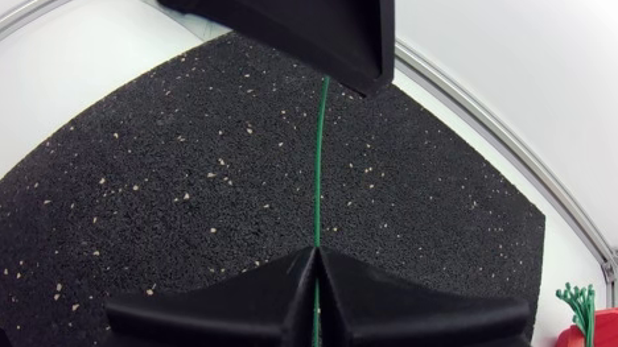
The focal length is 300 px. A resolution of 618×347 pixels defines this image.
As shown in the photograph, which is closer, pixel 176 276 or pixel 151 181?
pixel 176 276

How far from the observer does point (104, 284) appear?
0.186 m

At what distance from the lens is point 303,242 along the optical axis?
0.866 ft

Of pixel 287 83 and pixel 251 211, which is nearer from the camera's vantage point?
pixel 251 211

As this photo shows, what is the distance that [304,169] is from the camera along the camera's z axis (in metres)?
0.308

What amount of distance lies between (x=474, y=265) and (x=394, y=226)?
0.121 m

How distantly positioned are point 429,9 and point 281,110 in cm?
35.0

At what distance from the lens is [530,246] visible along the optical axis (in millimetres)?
360

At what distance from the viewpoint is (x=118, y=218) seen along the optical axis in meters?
0.219

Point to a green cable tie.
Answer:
(317, 164)

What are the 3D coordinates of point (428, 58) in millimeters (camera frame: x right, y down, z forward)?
(224, -218, 507)

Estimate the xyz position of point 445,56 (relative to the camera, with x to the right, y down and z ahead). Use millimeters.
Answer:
(254, -221, 491)

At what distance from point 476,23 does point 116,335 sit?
57.8 cm

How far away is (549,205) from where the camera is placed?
46.7 centimetres

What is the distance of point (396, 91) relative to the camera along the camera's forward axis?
0.445m

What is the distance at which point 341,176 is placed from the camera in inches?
12.53

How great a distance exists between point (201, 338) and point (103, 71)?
0.400 metres
